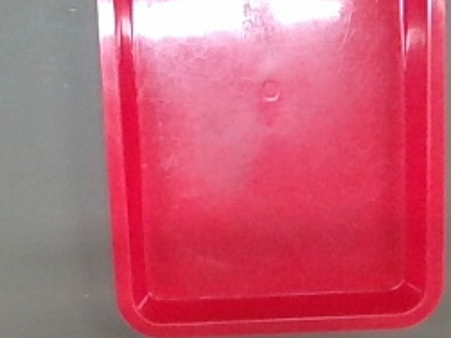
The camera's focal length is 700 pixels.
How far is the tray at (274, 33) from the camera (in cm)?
54.2
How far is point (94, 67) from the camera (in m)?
0.565
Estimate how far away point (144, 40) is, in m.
0.556
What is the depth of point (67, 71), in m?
0.565
